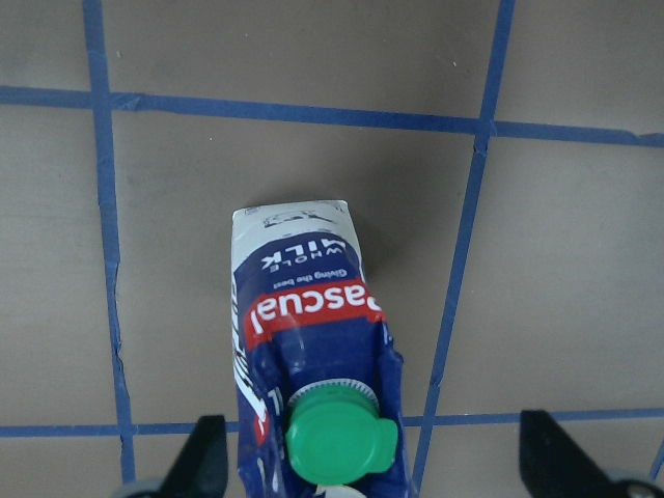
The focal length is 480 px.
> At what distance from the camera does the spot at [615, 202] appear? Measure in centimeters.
About 34.3 cm
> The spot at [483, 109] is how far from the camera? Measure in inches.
About 12.0 in
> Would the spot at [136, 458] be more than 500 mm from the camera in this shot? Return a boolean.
False
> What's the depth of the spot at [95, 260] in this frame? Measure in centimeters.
About 30.8 cm
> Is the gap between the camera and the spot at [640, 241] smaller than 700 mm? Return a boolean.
True
